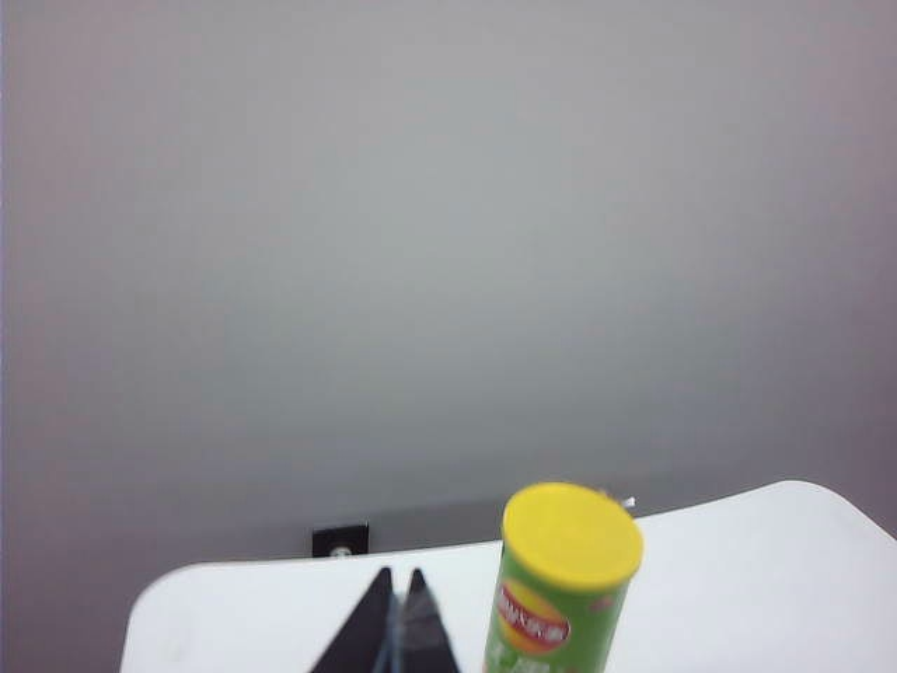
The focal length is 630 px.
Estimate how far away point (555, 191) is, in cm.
81.9
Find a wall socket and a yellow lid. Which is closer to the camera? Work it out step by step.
Wall socket: pixel (341, 540), depth ≈ 99.3 cm
Yellow lid: pixel (568, 533), depth ≈ 32.4 cm
Compare the depths: 32.4 < 99.3
Closer to the camera: yellow lid
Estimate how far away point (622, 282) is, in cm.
91.4
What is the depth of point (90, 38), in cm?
61.2
